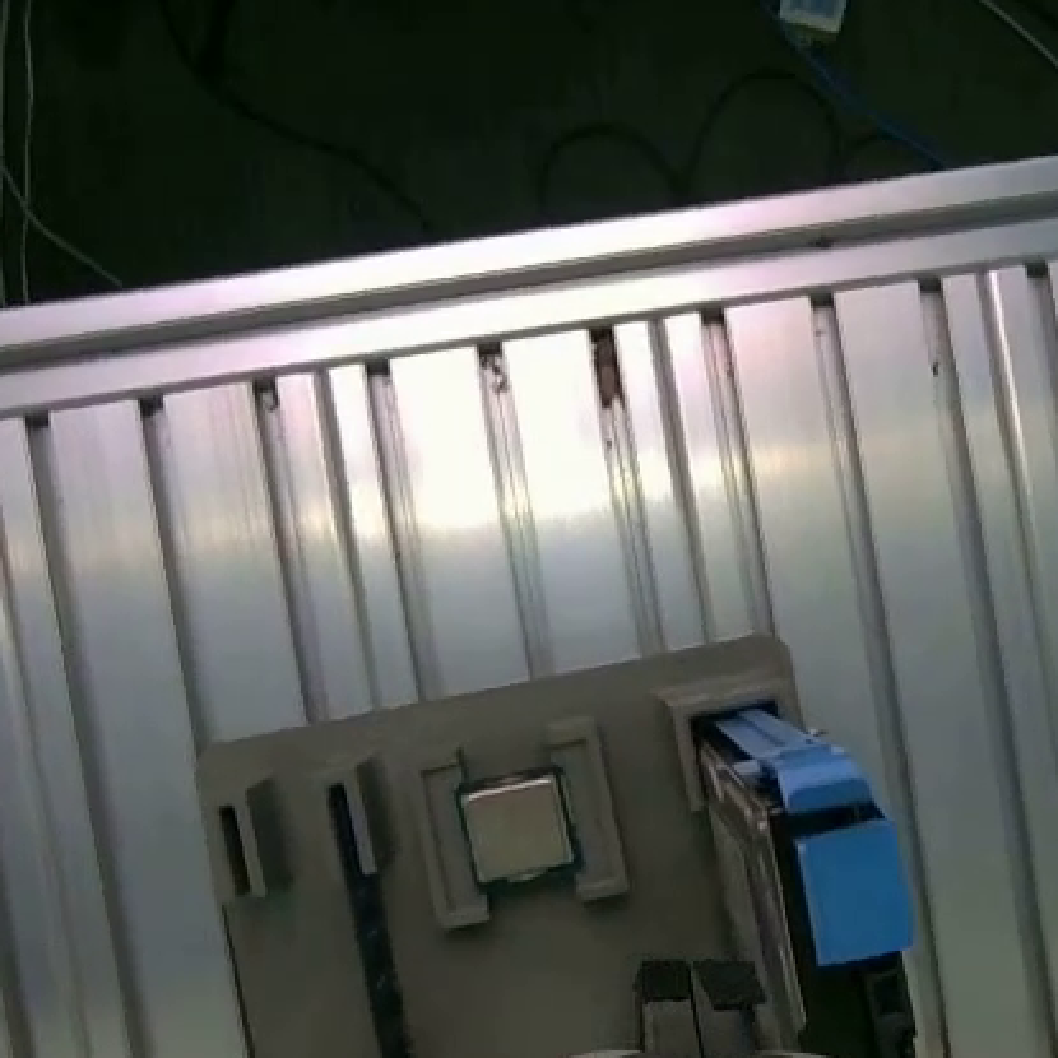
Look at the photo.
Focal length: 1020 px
A gripper closing on the chip needs an opening of about 1.3 in.
Comparing the disk and the chip, the smaller distance from the camera belongs to the disk.
The depth of the grey holder is 13.8 in.
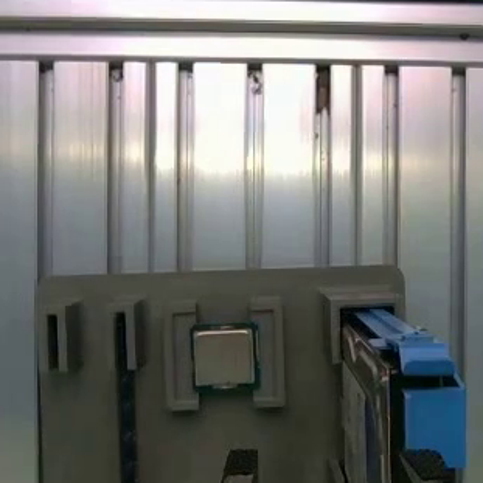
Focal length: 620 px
A gripper closing on the small square processor chip needs an opening of about 1.4 in.
Comparing the disk and the small square processor chip, the smaller distance from the camera belongs to the disk.
